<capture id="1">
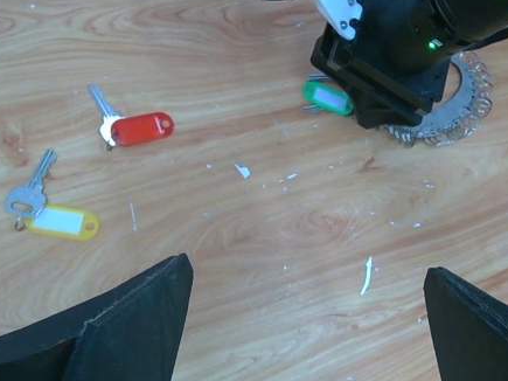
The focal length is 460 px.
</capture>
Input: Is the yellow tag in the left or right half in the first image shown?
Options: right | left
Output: left
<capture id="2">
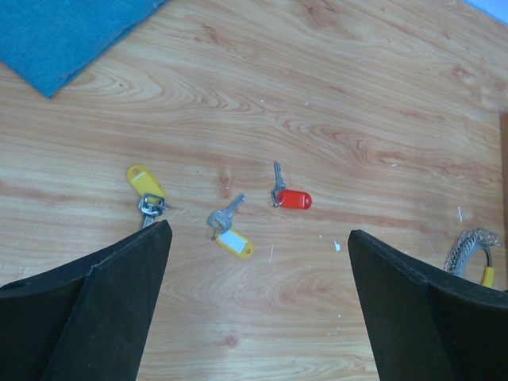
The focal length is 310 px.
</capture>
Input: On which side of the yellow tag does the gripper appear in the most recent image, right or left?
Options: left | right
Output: right
